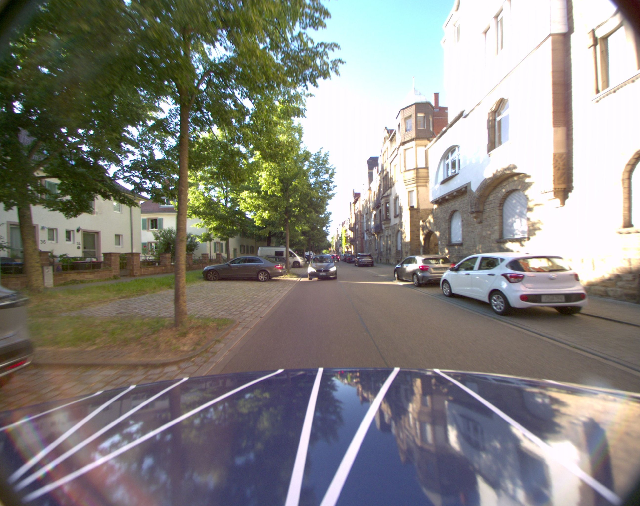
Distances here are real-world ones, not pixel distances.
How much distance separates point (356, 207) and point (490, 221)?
44835mm

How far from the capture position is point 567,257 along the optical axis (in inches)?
287

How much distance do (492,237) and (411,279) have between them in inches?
166

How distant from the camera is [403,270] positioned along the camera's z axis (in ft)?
38.5

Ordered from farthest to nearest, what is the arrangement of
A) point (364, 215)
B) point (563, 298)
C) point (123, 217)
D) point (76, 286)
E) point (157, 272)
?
point (364, 215), point (123, 217), point (157, 272), point (76, 286), point (563, 298)

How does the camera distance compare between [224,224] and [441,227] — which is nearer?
[441,227]

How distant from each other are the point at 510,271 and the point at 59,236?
22.2 m

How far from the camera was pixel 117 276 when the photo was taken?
13182mm

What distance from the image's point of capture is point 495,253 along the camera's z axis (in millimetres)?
10390

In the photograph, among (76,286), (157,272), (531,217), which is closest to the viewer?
(531,217)

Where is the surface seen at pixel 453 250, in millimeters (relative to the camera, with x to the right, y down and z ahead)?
(8092, -286, 13734)

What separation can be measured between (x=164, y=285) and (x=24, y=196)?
17.3 feet

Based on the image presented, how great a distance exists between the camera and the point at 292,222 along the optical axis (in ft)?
56.5

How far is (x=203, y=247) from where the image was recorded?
26221mm

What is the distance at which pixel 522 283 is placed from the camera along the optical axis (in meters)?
4.95

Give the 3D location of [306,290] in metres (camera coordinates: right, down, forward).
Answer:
(-0.69, 1.64, 10.47)

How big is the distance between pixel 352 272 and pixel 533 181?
14356 mm

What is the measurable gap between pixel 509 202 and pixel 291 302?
10.3m

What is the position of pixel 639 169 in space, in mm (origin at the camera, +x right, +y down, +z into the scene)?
(8121, -2194, 5740)

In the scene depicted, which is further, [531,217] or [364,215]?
[364,215]

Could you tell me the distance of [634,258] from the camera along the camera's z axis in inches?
225

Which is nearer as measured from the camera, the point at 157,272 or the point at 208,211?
the point at 157,272

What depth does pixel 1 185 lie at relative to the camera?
17.3ft
